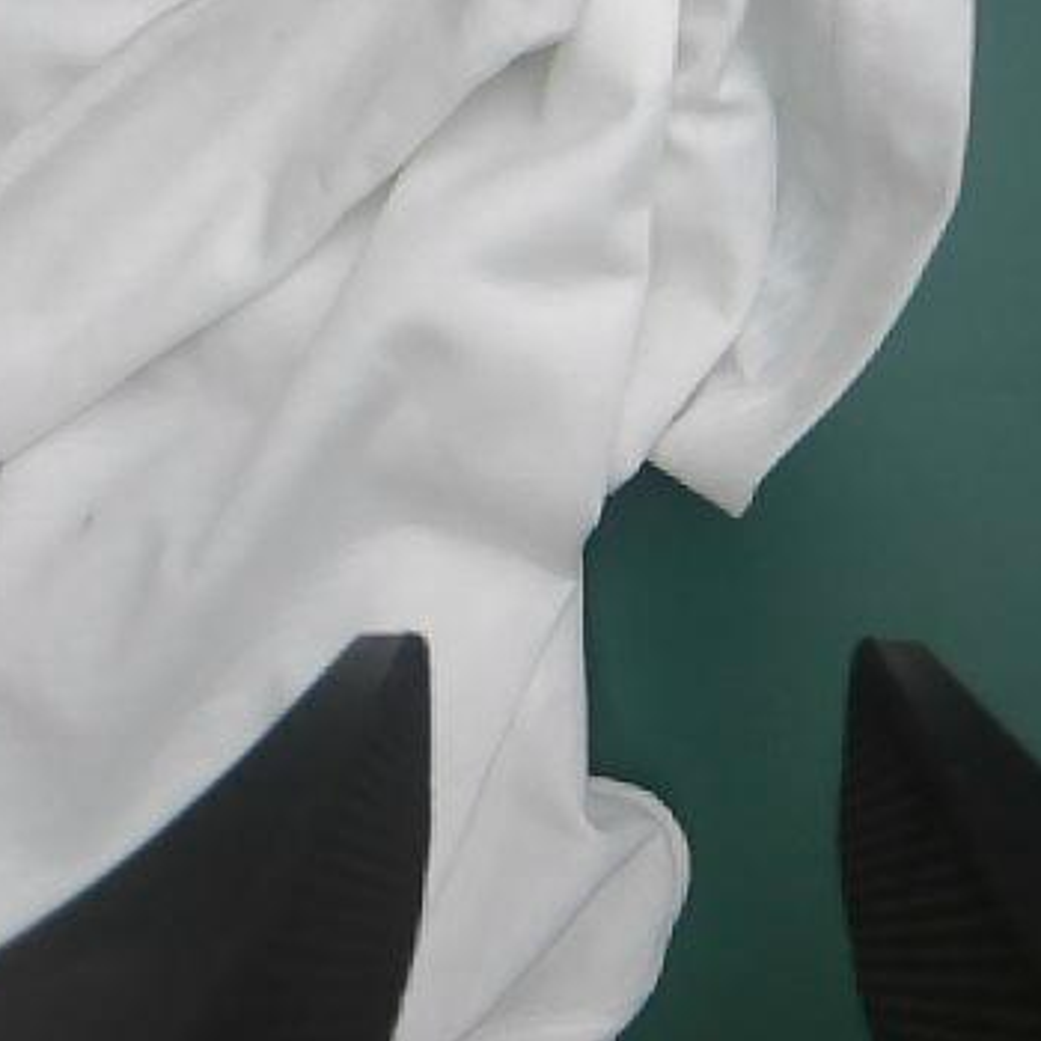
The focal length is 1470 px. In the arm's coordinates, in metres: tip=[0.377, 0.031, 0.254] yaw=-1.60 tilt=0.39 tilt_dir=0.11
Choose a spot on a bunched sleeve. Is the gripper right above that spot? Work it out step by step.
Bunched sleeve: pixel (816, 69)
Where the gripper would land: (669, 534)
Offset right in the image: about 0.024 m
Offset up in the image: about 0.087 m
Image right, in the arm's axes = (cos(yaw), sin(yaw)) = (cos(-1.60), sin(-1.60)) = (-0.029, -1.000)
Image up, in the arm's axes = (-sin(yaw), cos(yaw)) = (1.000, -0.029)
Move = offset right * image right + offset up * image up = 0.024 * (-0.029, -1.000) + 0.087 * (1.000, -0.029) = (0.086, -0.027) m
Target = tip + move = (0.377, 0.031) + (0.086, -0.027) = (0.463, 0.004) m
Distance to move = sqrt(0.086^2 + (-0.027)^2) = 0.090 m
Lined up (within 0.02 m)? 0.090 >= 0.02, so no
